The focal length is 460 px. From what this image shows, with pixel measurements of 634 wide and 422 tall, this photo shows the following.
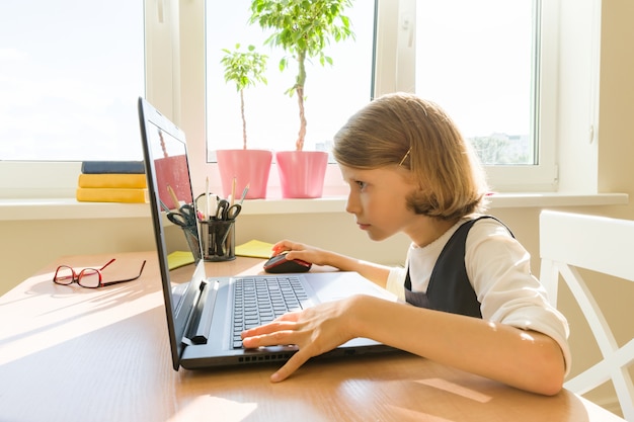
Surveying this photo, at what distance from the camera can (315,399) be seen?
43cm

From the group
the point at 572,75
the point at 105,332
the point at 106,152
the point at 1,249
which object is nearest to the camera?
the point at 105,332

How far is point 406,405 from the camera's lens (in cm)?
42

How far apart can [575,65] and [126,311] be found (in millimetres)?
1822

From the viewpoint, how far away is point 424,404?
16.6 inches

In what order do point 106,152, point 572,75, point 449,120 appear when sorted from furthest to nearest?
point 572,75 → point 106,152 → point 449,120

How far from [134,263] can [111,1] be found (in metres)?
0.91

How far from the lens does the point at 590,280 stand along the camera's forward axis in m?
1.69

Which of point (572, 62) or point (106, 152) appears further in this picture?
point (572, 62)

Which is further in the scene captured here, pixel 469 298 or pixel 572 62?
pixel 572 62

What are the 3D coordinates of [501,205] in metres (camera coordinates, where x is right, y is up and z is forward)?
(0.61, 0.02, 1.52)

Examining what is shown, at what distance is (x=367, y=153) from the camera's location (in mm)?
819

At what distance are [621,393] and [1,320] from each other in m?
1.00

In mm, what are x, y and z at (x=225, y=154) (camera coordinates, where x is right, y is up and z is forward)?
(-266, 164, 1337)

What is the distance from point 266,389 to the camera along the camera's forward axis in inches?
17.9

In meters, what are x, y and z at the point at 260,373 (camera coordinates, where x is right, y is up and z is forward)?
(-0.06, -0.17, 0.49)

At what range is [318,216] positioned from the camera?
1453 millimetres

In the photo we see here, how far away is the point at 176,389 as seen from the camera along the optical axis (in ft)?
1.49

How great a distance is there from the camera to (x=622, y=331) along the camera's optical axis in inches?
68.4

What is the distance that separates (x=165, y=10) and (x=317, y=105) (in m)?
0.59

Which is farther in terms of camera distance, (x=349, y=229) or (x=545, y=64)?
(x=545, y=64)

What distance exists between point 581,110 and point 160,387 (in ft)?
6.00

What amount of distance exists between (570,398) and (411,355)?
0.54ft
